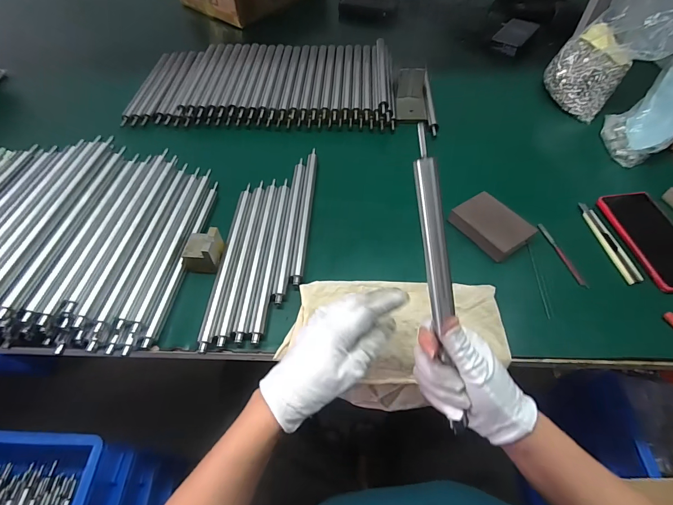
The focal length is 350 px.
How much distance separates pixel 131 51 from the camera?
3.095 ft

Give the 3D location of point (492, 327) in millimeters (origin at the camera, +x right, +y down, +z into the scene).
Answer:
(185, 88, 408)

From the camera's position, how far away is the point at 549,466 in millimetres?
290

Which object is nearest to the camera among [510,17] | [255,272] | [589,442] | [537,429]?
[537,429]

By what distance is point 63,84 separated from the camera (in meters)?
0.870

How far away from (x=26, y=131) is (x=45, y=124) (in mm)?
45

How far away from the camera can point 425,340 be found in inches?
12.00

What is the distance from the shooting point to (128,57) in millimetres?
947

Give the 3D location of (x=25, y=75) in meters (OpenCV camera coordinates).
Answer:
(-0.735, -0.419, 0.817)

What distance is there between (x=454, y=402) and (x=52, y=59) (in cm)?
113.5

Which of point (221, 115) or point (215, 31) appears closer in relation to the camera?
point (221, 115)

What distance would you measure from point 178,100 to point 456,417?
2.351 ft

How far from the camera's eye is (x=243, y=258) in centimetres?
47.0

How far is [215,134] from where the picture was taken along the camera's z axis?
26.44 inches

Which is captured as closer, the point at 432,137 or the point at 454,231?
the point at 454,231

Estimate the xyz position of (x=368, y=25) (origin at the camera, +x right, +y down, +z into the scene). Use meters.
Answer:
(0.085, -0.604, 0.917)

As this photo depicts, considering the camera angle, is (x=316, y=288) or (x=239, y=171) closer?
(x=316, y=288)

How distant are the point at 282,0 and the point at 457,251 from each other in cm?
84.1

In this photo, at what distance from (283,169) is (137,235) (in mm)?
318

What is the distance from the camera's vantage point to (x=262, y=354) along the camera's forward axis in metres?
0.409

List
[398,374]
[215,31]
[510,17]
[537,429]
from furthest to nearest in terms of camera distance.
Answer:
[215,31], [510,17], [398,374], [537,429]

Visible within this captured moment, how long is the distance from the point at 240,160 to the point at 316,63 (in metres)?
0.260

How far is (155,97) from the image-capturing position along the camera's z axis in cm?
69.1
